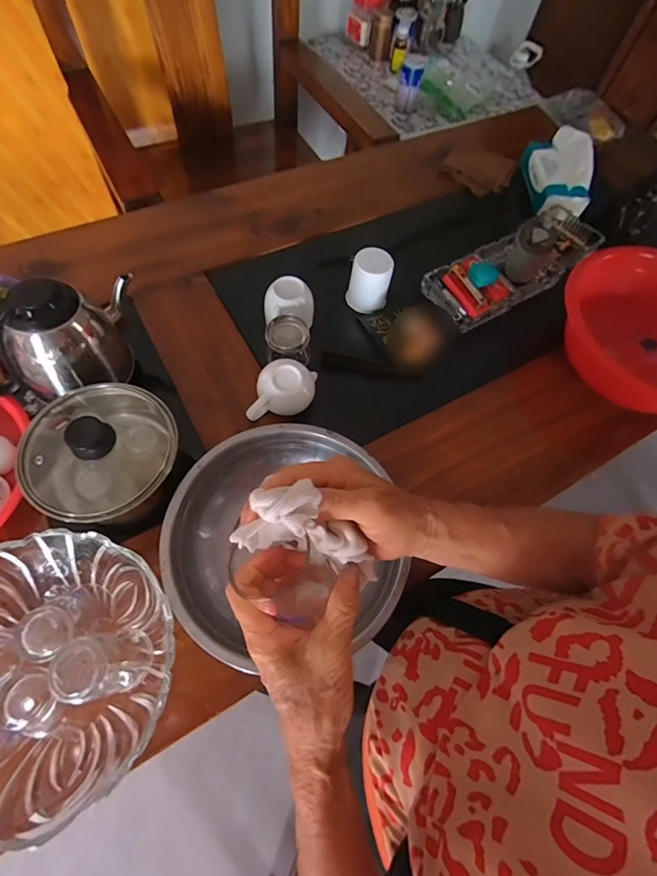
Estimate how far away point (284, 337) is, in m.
0.576
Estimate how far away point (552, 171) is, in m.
0.776
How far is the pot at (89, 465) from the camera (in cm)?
47.4
